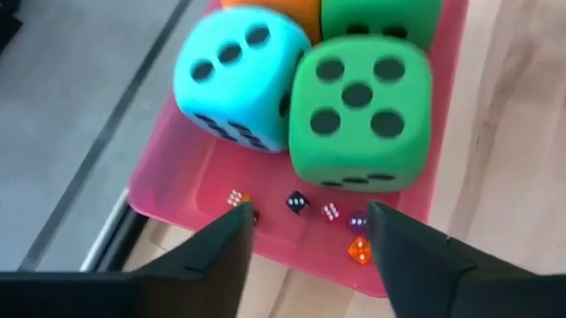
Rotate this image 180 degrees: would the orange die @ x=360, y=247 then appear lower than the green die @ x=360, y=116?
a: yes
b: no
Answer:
b
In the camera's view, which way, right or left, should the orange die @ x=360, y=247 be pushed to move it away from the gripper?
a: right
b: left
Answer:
a
